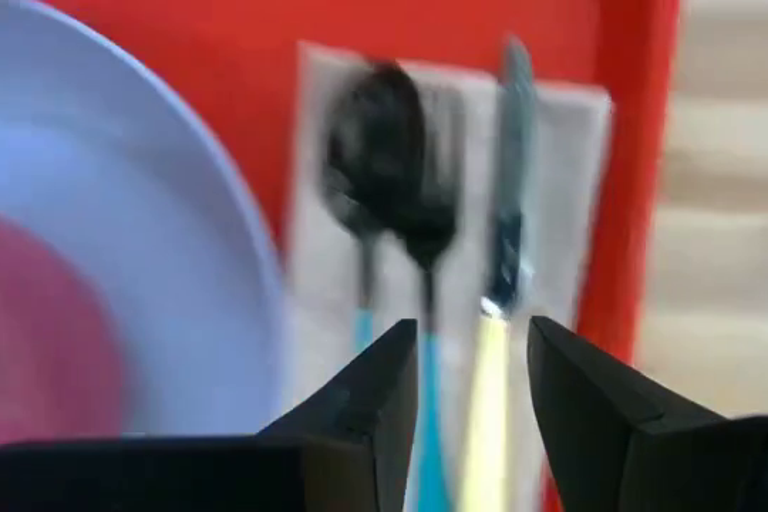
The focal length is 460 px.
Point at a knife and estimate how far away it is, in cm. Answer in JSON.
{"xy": [492, 343], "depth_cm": 18.7}
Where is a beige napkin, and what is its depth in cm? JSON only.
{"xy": [575, 107], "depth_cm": 16.6}
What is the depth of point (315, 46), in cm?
18.0
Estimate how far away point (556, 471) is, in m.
0.09
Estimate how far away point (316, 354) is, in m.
0.19
